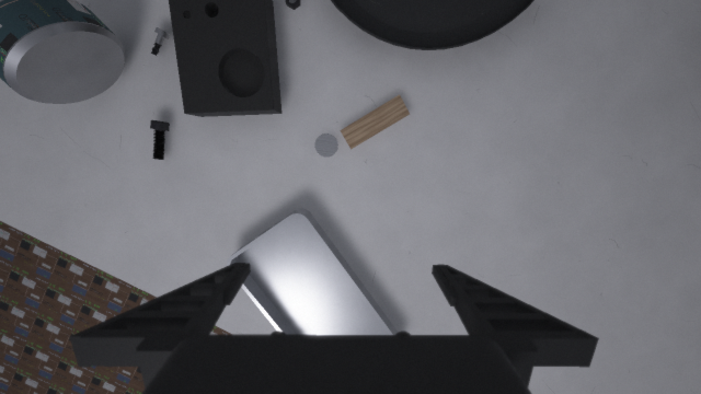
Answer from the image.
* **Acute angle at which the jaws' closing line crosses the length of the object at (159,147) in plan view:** 81°
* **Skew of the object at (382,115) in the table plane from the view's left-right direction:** 30°
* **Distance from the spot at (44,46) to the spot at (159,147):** 4 inches
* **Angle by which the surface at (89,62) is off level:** 90°
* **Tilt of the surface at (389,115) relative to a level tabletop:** 0°
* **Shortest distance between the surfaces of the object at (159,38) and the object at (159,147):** 2 inches
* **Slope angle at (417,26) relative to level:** 1°
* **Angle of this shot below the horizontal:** 79°
